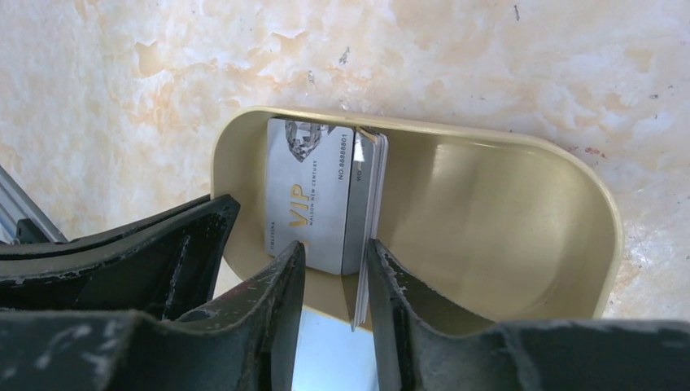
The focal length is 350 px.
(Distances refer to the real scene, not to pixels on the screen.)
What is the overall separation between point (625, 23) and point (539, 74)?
0.113ft

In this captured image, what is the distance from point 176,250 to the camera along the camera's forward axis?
0.168 m

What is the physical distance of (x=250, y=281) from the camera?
3.80 inches

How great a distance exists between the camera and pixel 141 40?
293 millimetres

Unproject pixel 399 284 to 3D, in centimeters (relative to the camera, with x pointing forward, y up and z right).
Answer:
(9.5, -2.3, 1.5)

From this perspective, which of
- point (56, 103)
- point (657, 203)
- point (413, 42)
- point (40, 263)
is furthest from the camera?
point (56, 103)

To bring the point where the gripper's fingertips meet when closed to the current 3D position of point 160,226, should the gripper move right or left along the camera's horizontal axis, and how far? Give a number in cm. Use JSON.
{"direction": "left", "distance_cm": 8.1}

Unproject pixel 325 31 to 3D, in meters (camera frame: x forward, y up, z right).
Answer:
(0.208, 0.099, -0.012)

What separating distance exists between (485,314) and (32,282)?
0.619ft

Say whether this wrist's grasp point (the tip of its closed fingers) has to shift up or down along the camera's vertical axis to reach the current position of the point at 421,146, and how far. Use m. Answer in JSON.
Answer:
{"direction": "up", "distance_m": 0.047}

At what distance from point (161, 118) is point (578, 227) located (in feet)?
0.993

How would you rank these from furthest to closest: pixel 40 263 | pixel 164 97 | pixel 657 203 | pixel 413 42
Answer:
1. pixel 164 97
2. pixel 413 42
3. pixel 657 203
4. pixel 40 263

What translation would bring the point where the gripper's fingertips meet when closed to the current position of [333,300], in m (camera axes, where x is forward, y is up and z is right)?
(0.025, -0.030, -0.002)

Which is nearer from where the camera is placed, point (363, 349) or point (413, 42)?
point (413, 42)

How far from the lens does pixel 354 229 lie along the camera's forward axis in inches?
6.79

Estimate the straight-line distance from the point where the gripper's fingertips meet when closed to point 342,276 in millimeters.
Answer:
38

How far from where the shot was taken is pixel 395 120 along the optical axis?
0.567 feet

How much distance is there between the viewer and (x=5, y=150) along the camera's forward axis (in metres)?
0.457

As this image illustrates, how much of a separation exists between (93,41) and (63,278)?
0.989ft

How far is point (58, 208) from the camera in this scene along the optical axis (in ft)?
1.333

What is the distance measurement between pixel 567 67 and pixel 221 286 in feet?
0.887

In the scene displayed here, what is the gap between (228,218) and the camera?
0.193m

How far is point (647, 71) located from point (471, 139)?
0.071 m

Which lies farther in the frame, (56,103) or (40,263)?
(56,103)

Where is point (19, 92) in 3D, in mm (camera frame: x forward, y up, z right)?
(414, 125, -387)

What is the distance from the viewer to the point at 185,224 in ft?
0.561

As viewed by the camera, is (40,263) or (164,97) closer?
(40,263)
